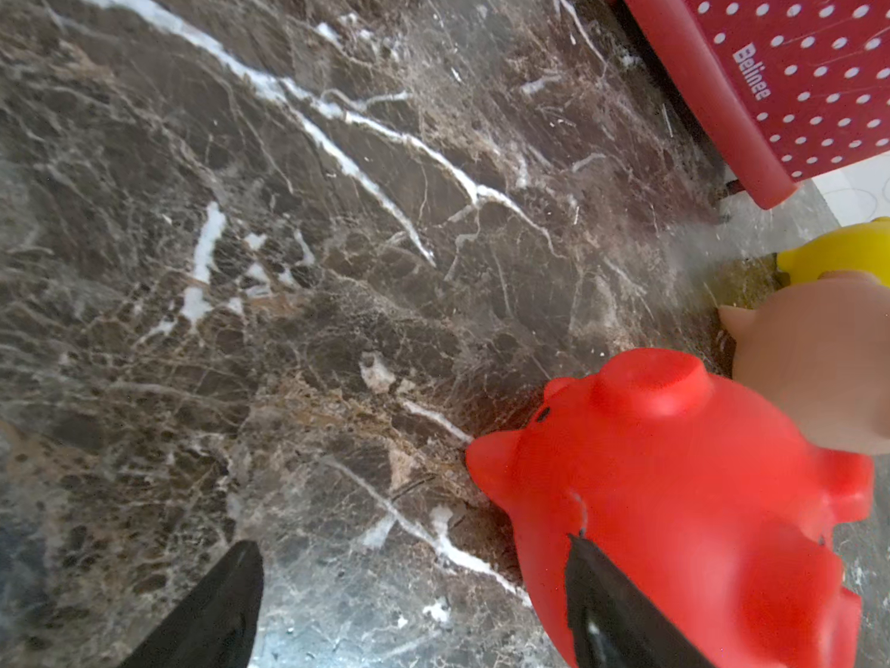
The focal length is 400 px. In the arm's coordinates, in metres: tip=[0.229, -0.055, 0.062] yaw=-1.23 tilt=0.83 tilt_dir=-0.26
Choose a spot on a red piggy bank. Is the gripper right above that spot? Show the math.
Red piggy bank: at (652, 459)
Spot straight below the gripper: (327, 515)
Gap right in the picture ≈ 0.071 m
Gap up in the picture ≈ 0.020 m
Picture right, in the arm's axes = (cos(yaw), sin(yaw)) = (cos(-1.23), sin(-1.23)) = (0.334, -0.942)
Picture up, in the arm's axes = (-sin(yaw), cos(yaw)) = (0.942, 0.334)
Move = gap right × picture right + gap up × picture up = 0.071 × (0.334, -0.942) + 0.020 × (0.942, 0.334) = (0.043, -0.060) m
Goal = tip + move = (0.229, -0.055) + (0.043, -0.060) = (0.272, -0.115) m
Length of the move = √(0.043² + (-0.060)²) = 0.074 m
Lined up (within 0.02 m)? 0.074 ≥ 0.02, so no
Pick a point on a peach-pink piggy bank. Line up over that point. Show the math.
Peach-pink piggy bank: at (840, 350)
Spot straight below the gripper: (327, 515)
Gap right in the picture ≈ 0.310 m
Gap up in the picture ≈ 0.069 m
Picture right, in the arm's axes = (cos(yaw), sin(yaw)) = (cos(-1.23), sin(-1.23)) = (0.334, -0.942)
Picture up, in the arm's axes = (-sin(yaw), cos(yaw)) = (0.942, 0.334)
Move = gap right × picture right + gap up × picture up = 0.310 × (0.334, -0.942) + 0.069 × (0.942, 0.334) = (0.169, -0.269) m
Goal = tip + move = (0.229, -0.055) + (0.169, -0.269) = (0.398, -0.324) m
Length of the move = √(0.169² + (-0.269)²) = 0.318 m
Lined up before the move (within 0.02 m)? 0.318 ≥ 0.02, so no
